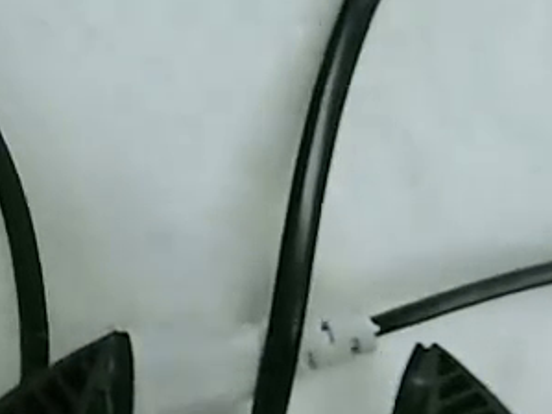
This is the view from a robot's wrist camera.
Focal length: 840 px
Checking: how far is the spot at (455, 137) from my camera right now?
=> 5.3 inches
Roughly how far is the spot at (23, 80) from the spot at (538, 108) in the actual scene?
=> 3.2 inches
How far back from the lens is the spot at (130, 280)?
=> 5.6 inches
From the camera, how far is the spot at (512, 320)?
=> 5.4 inches
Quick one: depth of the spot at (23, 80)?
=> 5.4 inches
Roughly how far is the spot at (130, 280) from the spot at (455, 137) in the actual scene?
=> 2.3 inches
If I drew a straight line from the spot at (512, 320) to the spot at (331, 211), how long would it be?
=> 1.3 inches
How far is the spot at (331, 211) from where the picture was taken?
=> 5.4 inches
